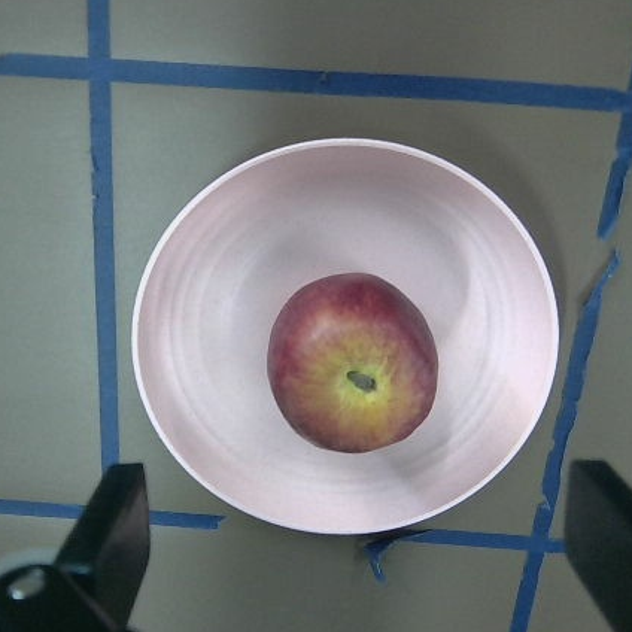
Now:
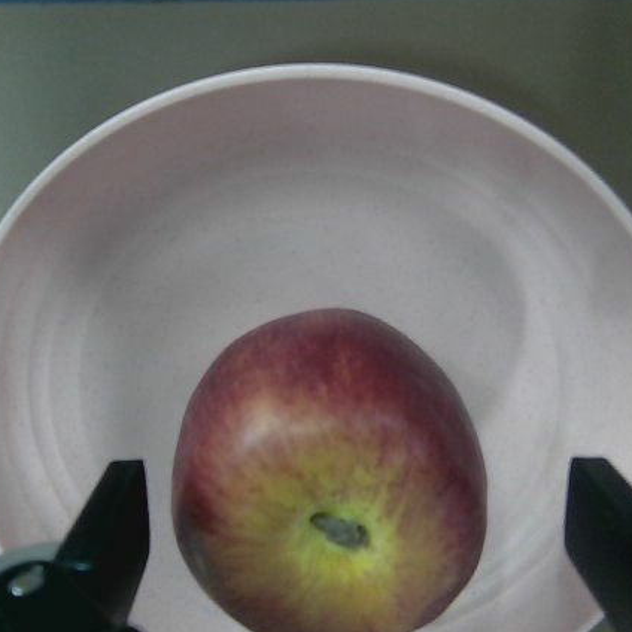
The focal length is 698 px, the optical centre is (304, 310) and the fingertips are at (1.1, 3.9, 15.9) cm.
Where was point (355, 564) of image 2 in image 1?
[368, 398]
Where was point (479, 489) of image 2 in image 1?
[434, 363]
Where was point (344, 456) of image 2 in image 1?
[367, 340]
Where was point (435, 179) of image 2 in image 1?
[422, 202]
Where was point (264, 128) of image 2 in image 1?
[328, 169]
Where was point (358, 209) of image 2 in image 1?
[376, 216]
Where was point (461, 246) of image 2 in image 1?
[434, 241]
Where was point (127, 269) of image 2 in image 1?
[237, 243]
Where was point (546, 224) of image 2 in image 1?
[482, 232]
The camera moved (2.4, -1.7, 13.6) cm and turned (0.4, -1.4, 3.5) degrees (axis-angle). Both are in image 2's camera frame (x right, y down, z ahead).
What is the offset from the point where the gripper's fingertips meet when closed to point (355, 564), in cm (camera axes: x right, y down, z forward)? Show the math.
Same point in image 1: (368, 398)
Lens distortion: small
With the camera's turn undone = (368, 398) rotated by (-0.4, 1.4, -3.5) degrees = (391, 399)
Shift in y = 399 − 564 = -165 px
Pixels from centre = 399 − 310 = 89 px
Depth = (focal length × move down − pixels from centre × move ahead) ÷ shift = (698 × (-1.7) − 89 × 13.6) ÷ (-165) = (-1186.6 − 1210.4) ÷ (-165) = -2397 ÷ (-165) = 14.5 cm
Right of the camera = (x − centre x) × depth ÷ focal length = (355 − 304) × 14.5 ÷ 698 = 1.1 cm
Down from the camera = (y − centre y) × depth ÷ focal length = (564 − 310) × 14.5 ÷ 698 = 5.3 cm
From the fingertips = (right, down, depth) − fingertips = (1.1, 5.3, 14.5) − (1.1, 3.9, 15.9) = (0.0, 1.4, -1.4) cm
Would closing now pinch that exact spot? maybe
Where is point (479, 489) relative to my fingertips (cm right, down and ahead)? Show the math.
Same point in image 1: (434, 363)
Lens distortion: small
With the camera's turn undone = (434, 363) rotated by (-0.4, 1.4, -3.5) degrees = (455, 360)
Shift in y = 360 − 489 = -129 px
Pixels from centre = 360 − 310 = 50 px
Depth = (focal length × move down − pixels from centre × move ahead) ÷ shift = (698 × (-1.7) − 50 × 13.6) ÷ (-129) = (-1186.6 − 680) ÷ (-129) = -1866.6 ÷ (-129) = 14.5 cm
Right of the camera = (x − centre x) × depth ÷ focal length = (479 − 304) × 14.5 ÷ 698 = 3.6 cm
Down from the camera = (y − centre y) × depth ÷ focal length = (489 − 310) × 14.5 ÷ 698 = 3.7 cm
From the fingertips = (right, down, depth) − fingertips = (3.6, 3.7, 14.5) − (1.1, 3.9, 15.9) = (2.5, -0.2, -1.4) cm
Would closing now pinch that exact spot? maybe
